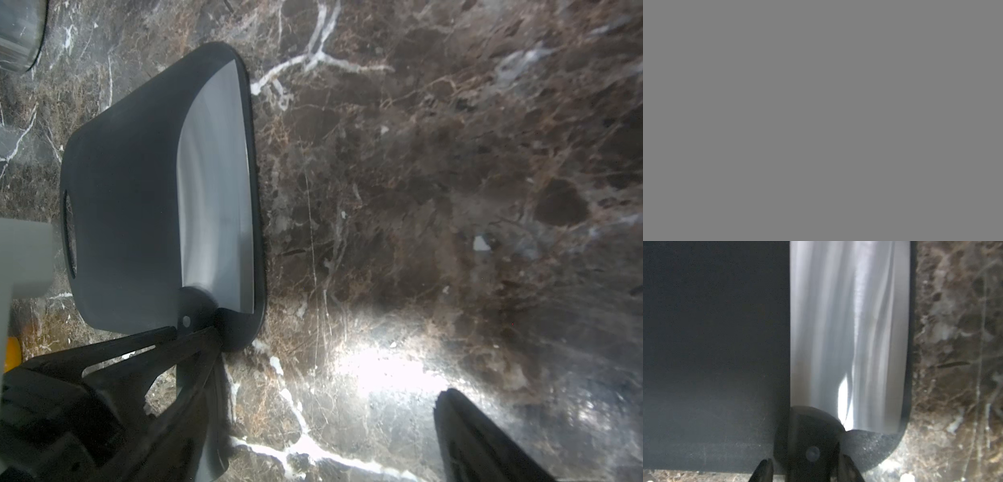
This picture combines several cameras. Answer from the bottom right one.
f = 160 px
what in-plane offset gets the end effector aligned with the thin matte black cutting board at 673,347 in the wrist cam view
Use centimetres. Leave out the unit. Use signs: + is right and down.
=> (-9, -5)
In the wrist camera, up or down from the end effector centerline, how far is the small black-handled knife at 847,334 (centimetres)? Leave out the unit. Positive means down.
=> -6
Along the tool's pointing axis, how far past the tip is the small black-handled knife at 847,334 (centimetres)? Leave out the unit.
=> 3
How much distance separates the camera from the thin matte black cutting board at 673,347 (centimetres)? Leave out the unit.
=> 11
